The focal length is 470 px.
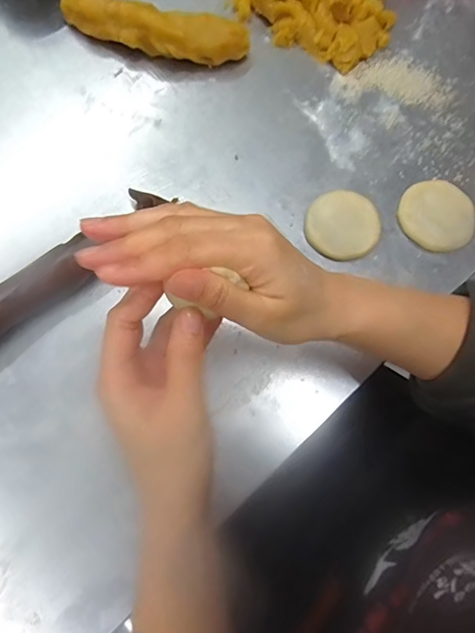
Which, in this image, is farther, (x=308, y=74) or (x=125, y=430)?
(x=308, y=74)

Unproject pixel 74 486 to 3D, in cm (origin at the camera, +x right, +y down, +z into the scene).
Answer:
(-13.2, 13.7, 37.8)

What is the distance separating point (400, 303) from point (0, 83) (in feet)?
1.388

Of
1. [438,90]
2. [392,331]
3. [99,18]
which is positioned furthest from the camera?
[438,90]

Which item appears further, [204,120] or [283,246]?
[204,120]

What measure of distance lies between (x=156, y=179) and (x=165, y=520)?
0.299m

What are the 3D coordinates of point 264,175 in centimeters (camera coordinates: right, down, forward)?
(2.5, -13.5, 44.2)

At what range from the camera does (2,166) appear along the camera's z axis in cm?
42.5

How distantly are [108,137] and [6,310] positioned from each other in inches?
7.46

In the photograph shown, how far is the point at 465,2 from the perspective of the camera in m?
0.505

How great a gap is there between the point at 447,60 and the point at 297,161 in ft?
0.663

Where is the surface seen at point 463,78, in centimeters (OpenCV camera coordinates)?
(23.1, -24.6, 48.7)

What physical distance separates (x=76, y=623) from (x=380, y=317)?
1.014 ft

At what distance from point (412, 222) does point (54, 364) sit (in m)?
0.341

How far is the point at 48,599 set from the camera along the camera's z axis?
34.8cm

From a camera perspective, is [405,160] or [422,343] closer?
[422,343]

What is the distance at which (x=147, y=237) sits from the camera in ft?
0.771

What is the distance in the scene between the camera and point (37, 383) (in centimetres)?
38.5

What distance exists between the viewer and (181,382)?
0.797 feet

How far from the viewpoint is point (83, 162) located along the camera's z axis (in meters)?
0.428

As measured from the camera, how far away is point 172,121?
444mm

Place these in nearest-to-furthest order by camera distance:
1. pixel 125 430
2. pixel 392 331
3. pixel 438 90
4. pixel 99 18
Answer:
pixel 125 430 → pixel 392 331 → pixel 99 18 → pixel 438 90

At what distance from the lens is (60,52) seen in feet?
1.485
